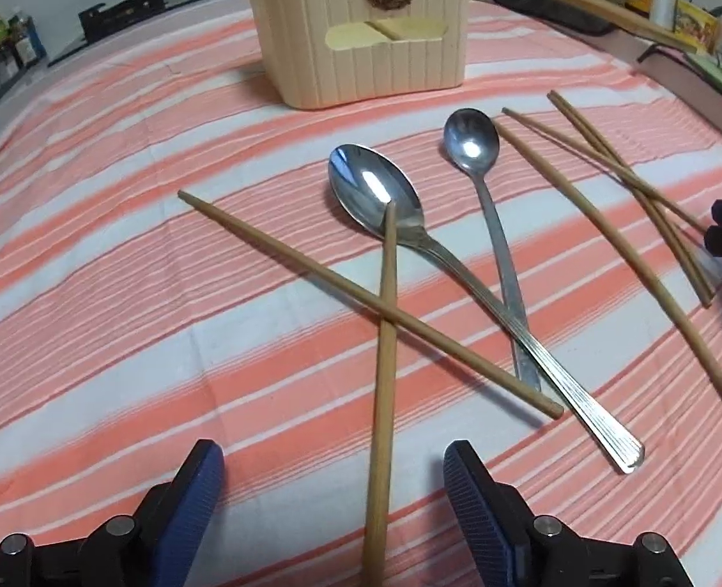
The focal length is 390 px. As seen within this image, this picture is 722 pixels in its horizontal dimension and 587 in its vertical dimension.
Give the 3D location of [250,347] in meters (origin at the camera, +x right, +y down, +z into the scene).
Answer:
(-0.046, 0.022, 0.157)

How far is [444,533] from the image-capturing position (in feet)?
0.36

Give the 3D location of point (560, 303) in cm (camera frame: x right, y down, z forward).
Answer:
(9.1, 0.2, 16.4)

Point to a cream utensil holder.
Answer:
(367, 37)

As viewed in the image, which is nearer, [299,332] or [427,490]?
[427,490]

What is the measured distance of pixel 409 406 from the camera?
0.14m

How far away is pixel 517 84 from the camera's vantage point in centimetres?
31.3

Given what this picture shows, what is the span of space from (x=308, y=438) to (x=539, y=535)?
8.8 centimetres

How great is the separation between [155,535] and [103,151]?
34.2 centimetres

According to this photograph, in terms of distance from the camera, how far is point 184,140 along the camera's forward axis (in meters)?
0.27

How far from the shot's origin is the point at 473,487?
0.09m

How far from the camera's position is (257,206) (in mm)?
212

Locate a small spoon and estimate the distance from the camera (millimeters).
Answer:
(473,135), 222 millimeters

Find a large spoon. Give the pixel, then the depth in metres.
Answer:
(372,191), 0.189 metres

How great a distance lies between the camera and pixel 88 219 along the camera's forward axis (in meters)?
0.22

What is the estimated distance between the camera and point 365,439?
132mm

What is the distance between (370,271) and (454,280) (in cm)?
3.8

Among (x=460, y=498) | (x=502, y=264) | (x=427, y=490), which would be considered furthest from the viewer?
(x=502, y=264)

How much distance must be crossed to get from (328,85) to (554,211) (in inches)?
7.22

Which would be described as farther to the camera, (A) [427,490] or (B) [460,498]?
(A) [427,490]
